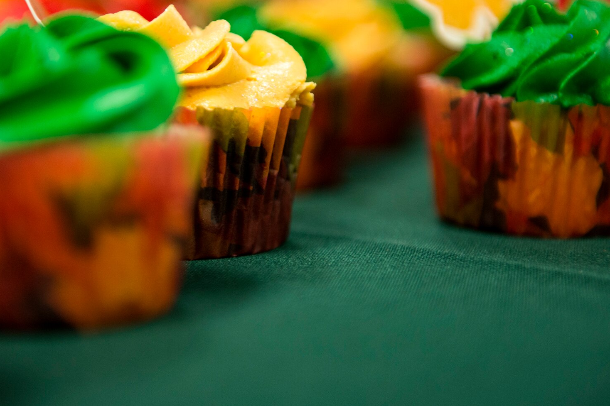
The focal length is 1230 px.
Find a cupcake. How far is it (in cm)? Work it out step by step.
Position in the image: (55, 177)
Endpoints: (50, 23), (60, 324)
Apparent span = √((60 - 50)² + (324 - 23)²) = 301 px
Physical span ≈ 7.0 cm
Depth = focal length · physical span / apparent span = 1230 · 7.0 / 301 = 28.6 cm
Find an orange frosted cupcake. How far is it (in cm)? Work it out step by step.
Position in the image: (240, 128)
Endpoints: (212, 24), (265, 248)
Apparent span = √((265 - 212)² + (248 - 24)²) = 230 px
Physical span ≈ 6.7 cm
Depth = focal length · physical span / apparent span = 1230 · 6.7 / 230 = 35.8 cm
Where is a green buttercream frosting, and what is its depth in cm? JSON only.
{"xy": [40, 87], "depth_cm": 28.5}
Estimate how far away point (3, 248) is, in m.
0.279
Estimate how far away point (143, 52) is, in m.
0.306
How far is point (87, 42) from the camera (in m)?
0.313
